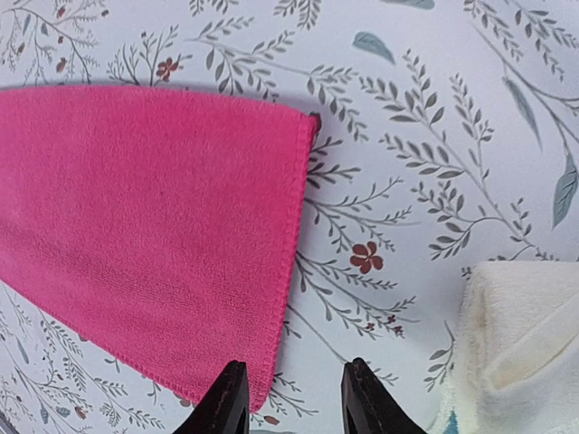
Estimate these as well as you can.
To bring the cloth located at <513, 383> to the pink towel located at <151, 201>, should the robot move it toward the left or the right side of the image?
left
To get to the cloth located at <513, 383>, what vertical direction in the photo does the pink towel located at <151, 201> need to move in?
down
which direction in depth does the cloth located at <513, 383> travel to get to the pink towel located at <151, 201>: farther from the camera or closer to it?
farther
